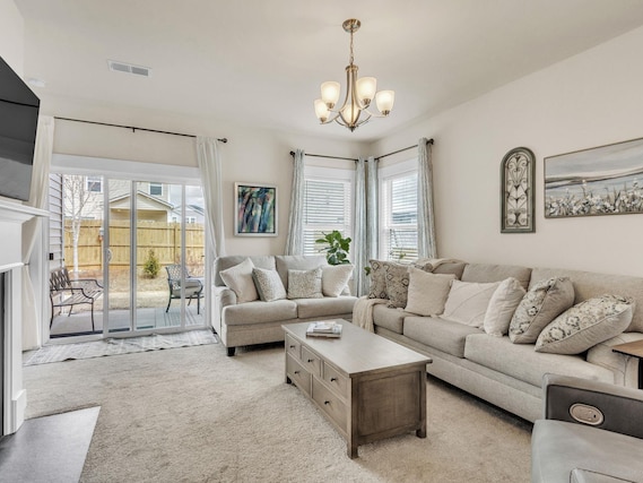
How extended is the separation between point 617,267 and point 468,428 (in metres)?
1.67

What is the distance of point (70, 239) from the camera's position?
404cm

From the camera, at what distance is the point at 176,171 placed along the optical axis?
14.3 feet

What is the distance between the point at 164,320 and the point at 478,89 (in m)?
4.39

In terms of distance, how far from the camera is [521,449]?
208cm

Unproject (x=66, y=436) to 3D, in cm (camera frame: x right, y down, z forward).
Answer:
(-152, 115, 207)

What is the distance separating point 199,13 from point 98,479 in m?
2.78

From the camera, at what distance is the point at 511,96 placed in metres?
3.50

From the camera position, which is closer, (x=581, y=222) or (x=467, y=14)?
(x=467, y=14)

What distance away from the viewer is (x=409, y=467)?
74.5 inches

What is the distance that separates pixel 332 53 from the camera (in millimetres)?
2909

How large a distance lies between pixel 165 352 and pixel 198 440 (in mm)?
1816

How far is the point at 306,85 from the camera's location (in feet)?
11.6

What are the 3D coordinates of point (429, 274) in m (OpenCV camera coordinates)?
(1.04, 0.32, 3.53)

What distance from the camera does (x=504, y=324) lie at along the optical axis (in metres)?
2.66

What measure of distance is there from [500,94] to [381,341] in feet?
8.95

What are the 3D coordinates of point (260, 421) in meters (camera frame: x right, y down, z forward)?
(-0.40, 1.17, 2.32)

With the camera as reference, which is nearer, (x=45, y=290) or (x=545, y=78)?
(x=545, y=78)

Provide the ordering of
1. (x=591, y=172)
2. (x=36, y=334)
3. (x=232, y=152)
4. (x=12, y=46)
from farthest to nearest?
1. (x=232, y=152)
2. (x=36, y=334)
3. (x=591, y=172)
4. (x=12, y=46)

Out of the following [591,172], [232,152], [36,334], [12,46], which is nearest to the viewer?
[12,46]

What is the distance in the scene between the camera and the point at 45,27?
248cm

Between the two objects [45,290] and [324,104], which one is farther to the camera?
[45,290]

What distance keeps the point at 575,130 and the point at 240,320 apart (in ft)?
11.2
